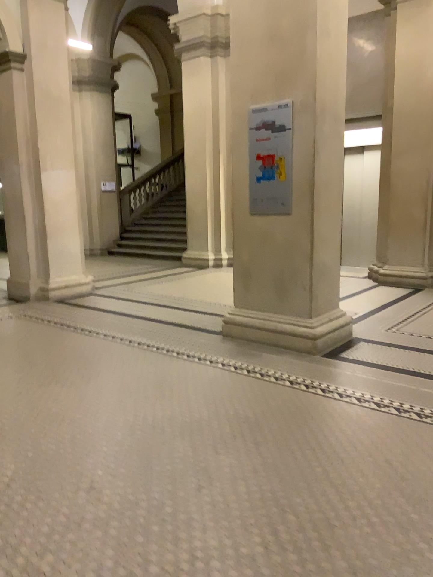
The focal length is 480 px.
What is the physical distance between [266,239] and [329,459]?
7.30 ft

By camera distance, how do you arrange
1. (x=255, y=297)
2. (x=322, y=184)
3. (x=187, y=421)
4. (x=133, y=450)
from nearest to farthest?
(x=133, y=450) < (x=187, y=421) < (x=322, y=184) < (x=255, y=297)

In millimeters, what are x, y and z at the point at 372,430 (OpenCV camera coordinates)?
(886, 840, 2719)

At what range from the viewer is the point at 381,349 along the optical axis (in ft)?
13.8

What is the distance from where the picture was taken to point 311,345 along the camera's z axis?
13.6 feet

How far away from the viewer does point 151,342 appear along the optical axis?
4531 mm

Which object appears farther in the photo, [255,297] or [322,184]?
[255,297]

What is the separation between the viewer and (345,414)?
2.93m

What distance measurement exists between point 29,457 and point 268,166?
288 cm

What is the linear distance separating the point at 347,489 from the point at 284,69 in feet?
10.4

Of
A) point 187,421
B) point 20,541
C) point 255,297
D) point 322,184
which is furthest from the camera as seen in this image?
point 255,297

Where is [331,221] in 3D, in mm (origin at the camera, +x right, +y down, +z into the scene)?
(993, -525, 4113)

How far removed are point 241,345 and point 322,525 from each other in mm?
2468

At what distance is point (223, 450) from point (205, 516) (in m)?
0.54

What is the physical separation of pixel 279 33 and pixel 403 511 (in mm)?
3500

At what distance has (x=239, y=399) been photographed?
3211 mm

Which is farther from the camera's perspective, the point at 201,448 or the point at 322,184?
the point at 322,184

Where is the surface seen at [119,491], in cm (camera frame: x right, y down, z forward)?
(-44, 96, 220)

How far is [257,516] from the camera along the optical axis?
2.01 meters

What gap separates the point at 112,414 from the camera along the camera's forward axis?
301cm

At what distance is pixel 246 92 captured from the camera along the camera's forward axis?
4.19m

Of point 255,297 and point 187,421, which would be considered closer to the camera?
point 187,421

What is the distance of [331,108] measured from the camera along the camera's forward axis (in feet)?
13.1
